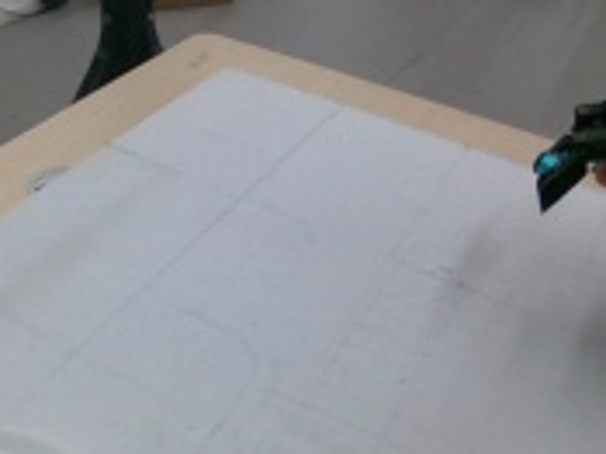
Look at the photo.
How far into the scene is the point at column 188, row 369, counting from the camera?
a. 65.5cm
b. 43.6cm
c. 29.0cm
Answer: b.
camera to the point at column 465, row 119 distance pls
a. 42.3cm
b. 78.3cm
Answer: b.
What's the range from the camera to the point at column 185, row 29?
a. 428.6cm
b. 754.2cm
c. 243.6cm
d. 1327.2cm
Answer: c.
